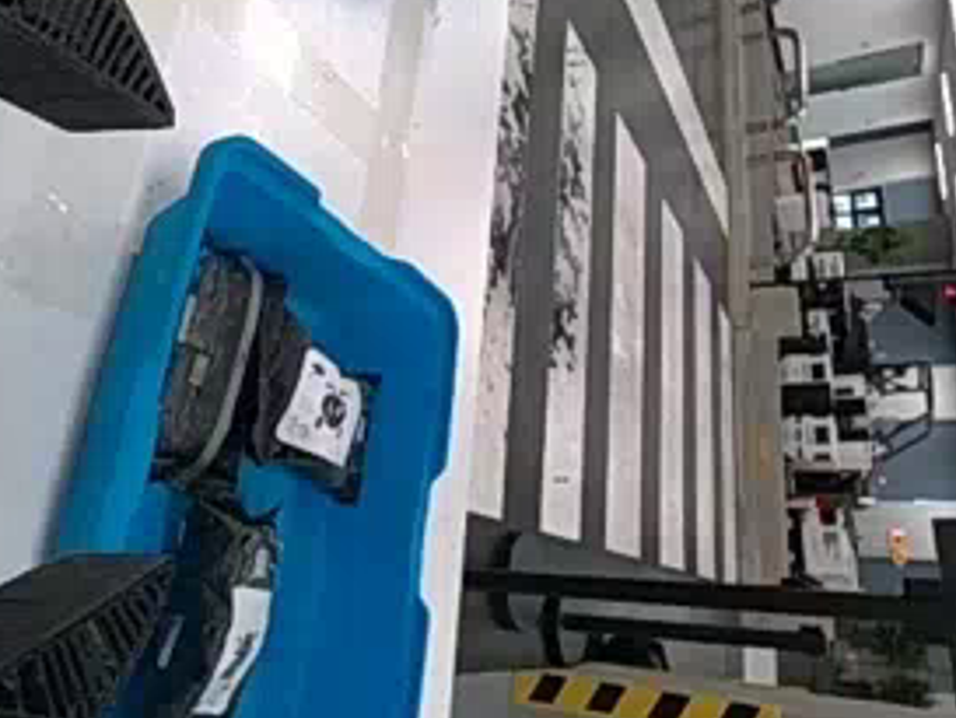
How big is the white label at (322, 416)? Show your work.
Physical size ≈ 4.8 cm
Edge pixels: (309, 450), (339, 375)
Size in the image = √((339 - 309)² + (450 - 375)²) = 81 px
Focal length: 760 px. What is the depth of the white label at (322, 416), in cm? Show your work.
Depth = focal length × physical size / size in the image = 760 × 4.8 / 81 = 45.0 cm
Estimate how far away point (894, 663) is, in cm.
1136.1
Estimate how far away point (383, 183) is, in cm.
61.2
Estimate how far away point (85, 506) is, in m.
0.312
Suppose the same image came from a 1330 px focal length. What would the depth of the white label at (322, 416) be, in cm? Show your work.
Depth = focal length × physical size / size in the image = 1330 × 4.8 / 81 = 78.8 cm
